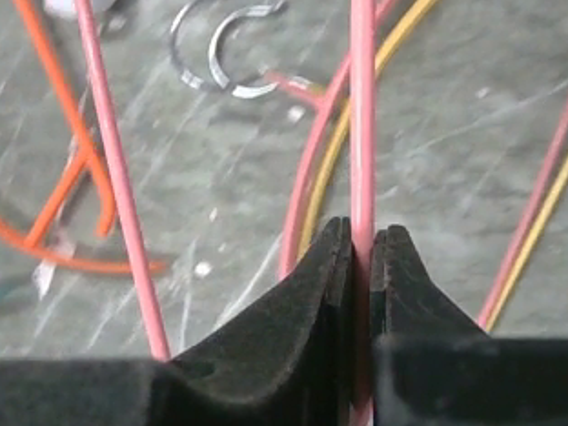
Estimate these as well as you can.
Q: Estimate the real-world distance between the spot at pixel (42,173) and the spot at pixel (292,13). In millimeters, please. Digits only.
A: 161
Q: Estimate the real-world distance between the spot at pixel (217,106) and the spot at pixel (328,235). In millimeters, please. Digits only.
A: 265
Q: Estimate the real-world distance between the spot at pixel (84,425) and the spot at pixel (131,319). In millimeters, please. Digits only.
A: 374
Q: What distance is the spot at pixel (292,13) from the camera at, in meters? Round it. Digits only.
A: 0.38
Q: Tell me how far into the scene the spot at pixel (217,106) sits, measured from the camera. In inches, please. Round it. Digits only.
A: 15
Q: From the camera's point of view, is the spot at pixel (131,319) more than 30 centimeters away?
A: Yes.
